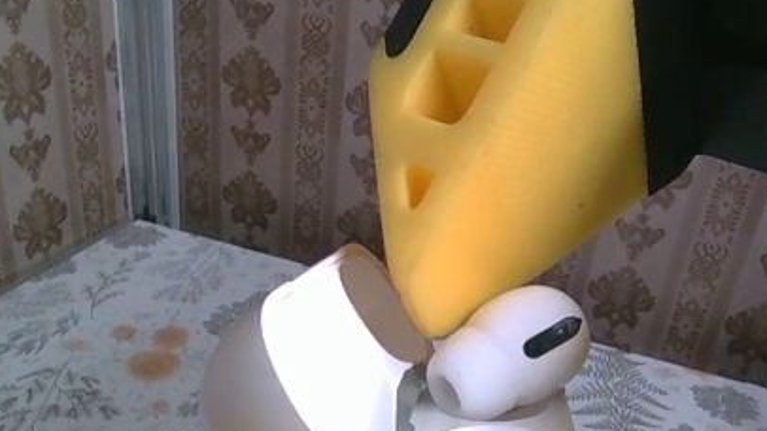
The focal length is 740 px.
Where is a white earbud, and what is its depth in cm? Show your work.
Location: (503, 350)
Edges: (433, 392), (585, 316)
Size in the image = sqrt((585 - 433)^2 + (392 - 316)^2) = 170 px
Physical size: about 2.2 cm
Distance = focal length * physical size / size in the image = 740 * 2.2 / 170 = 9.6 cm
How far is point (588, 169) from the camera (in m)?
0.115
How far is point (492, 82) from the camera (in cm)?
9.5
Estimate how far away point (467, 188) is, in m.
0.093
